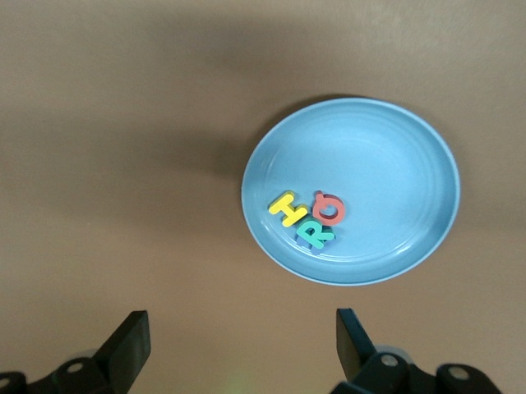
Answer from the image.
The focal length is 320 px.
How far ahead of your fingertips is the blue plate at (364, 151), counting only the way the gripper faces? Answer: 13.7 centimetres.
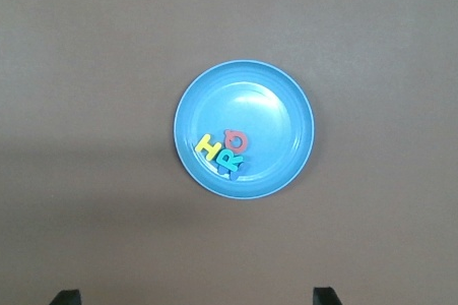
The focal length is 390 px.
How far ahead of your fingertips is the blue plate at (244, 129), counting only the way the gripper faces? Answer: 41.7 centimetres.
